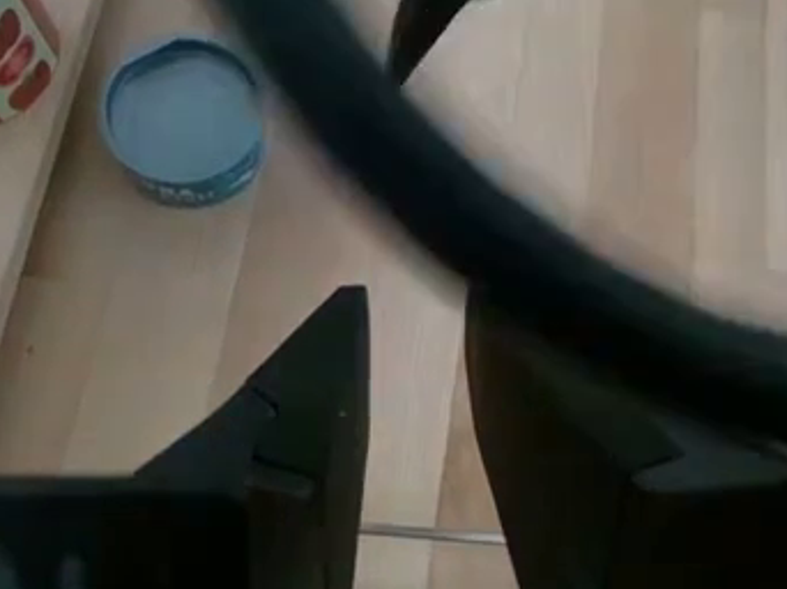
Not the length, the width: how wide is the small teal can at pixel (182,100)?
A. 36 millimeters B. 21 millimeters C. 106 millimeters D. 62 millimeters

D

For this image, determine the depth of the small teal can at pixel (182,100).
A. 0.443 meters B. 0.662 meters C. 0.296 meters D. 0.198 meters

C

